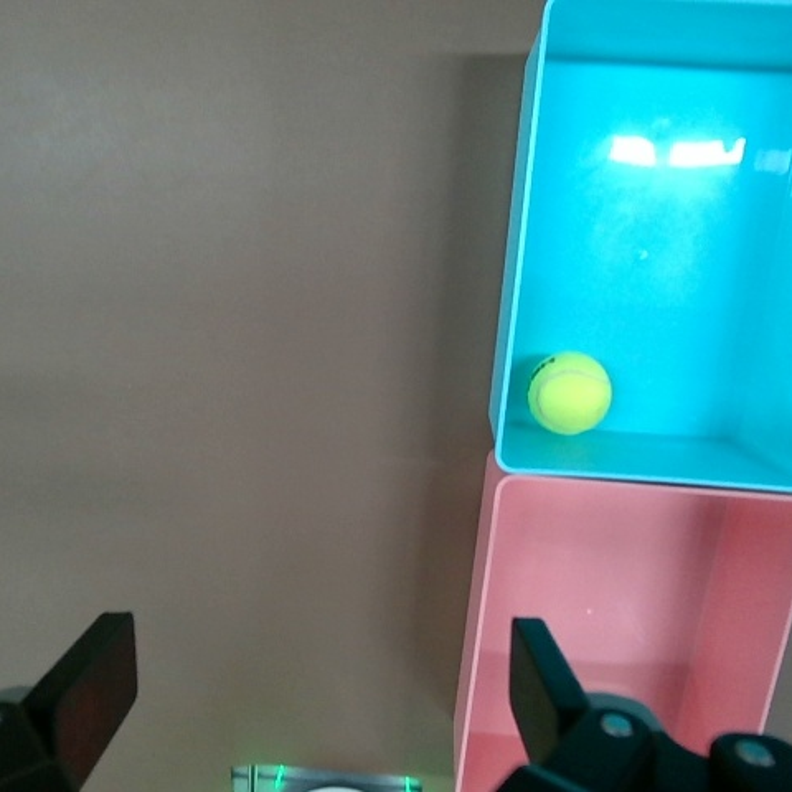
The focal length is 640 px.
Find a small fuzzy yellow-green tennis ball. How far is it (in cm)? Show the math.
Pixel: (570, 391)
Endpoints: (528, 393), (611, 393)
Span in pixels = 611 - 528 = 83 px
True span ≈ 6.4 cm
Depth = focal length · true span / span in pixels = 640 · 6.4 / 83 = 49.3 cm
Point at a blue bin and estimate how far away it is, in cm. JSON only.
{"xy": [705, 147], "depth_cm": 50.7}
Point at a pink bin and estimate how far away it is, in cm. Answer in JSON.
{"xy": [665, 586], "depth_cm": 59.1}
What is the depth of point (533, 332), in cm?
54.5
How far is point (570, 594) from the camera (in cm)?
59.6
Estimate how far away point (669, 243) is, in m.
0.525
